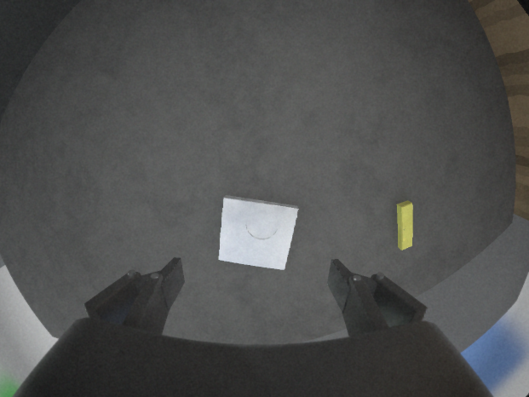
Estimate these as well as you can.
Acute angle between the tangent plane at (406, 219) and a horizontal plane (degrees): 2
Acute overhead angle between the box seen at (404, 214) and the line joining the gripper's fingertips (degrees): 72
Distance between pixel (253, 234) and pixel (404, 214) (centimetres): 15
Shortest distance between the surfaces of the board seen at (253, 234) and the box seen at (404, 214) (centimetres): 11
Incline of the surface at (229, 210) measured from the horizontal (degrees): 0
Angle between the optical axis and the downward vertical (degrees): 15
